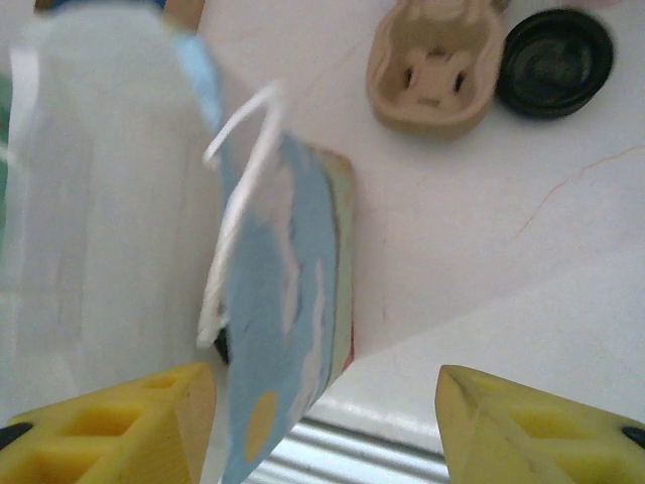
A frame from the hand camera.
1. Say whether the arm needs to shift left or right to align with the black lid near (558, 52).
right
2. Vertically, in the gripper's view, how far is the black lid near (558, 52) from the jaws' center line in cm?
6.6 up
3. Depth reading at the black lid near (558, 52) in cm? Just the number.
35.2
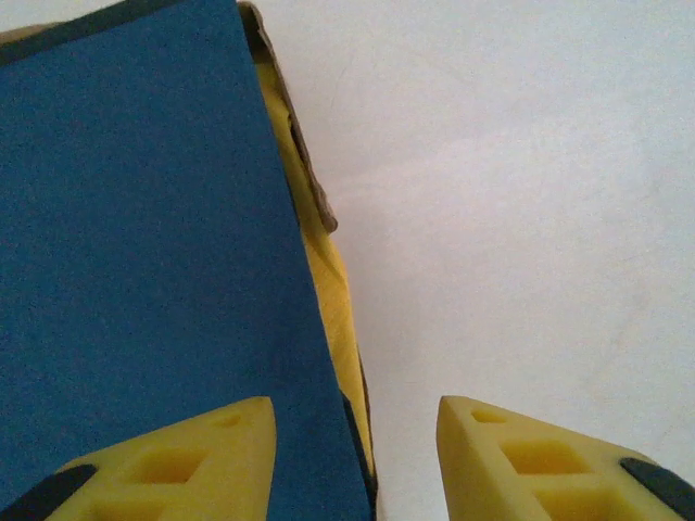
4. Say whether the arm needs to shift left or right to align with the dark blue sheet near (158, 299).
left
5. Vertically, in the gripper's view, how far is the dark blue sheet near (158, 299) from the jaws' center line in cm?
0.7 up
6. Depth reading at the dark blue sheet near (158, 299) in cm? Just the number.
12.6
